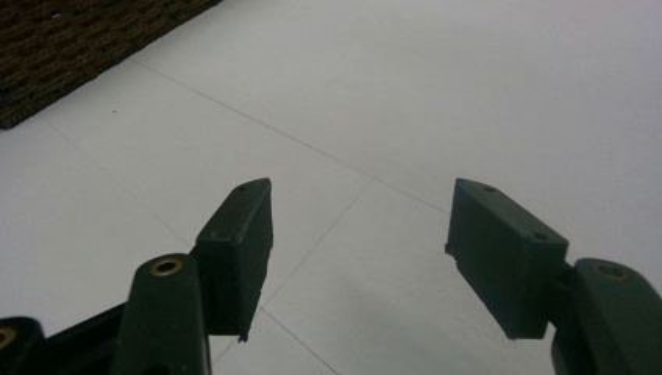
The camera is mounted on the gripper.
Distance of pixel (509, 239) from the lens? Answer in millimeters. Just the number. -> 74
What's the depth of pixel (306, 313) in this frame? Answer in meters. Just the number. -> 0.153
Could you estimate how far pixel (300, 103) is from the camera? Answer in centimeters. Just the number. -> 24.7
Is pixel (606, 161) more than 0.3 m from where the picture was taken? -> No.
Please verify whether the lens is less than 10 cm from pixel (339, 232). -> No.
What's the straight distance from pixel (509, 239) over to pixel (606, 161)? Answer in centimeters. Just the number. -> 15.2
